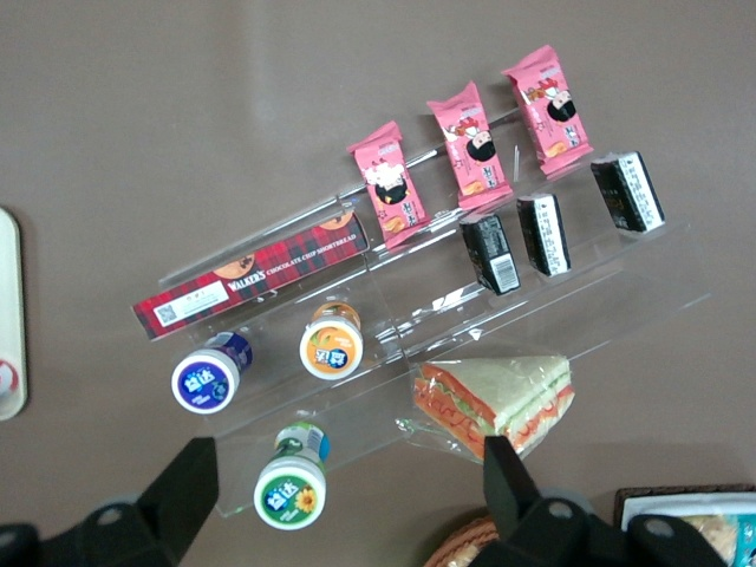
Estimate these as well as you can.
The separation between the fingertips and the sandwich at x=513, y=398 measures 21.6 centimetres.
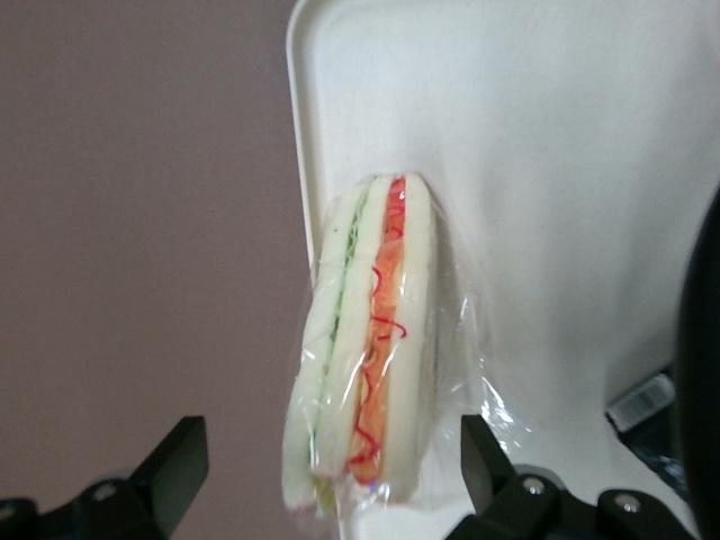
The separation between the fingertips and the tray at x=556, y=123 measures 16.3 centimetres.
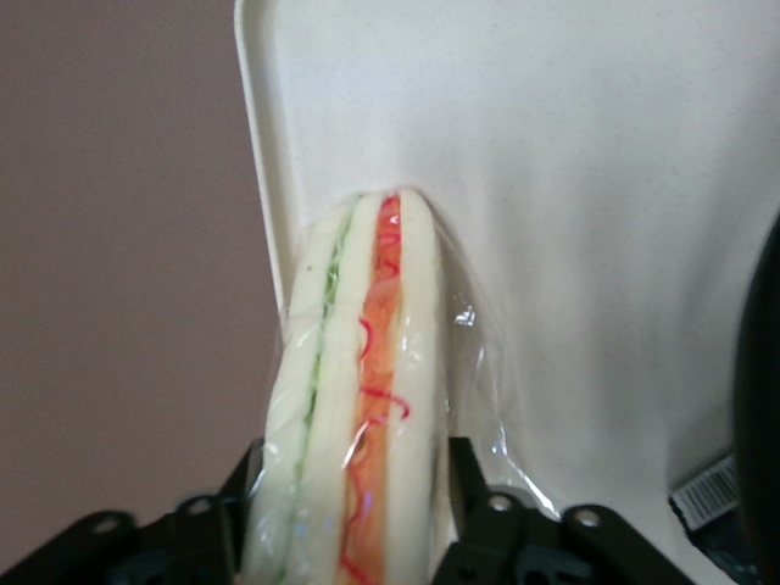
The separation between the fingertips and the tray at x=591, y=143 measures 13.2 centimetres.
